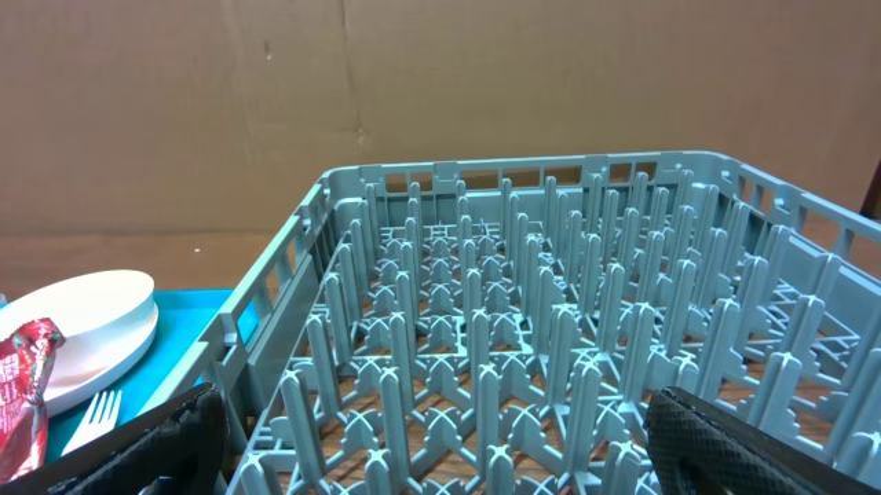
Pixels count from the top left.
Suppose the fork near (102,413) and a cup placed at the exact middle of the image trade positions. Which way does the cup travel, right or left? left
Between saying the fork near (102,413) is on the photo's right and saying it is on the photo's left, which is accurate, the first or the second? the second
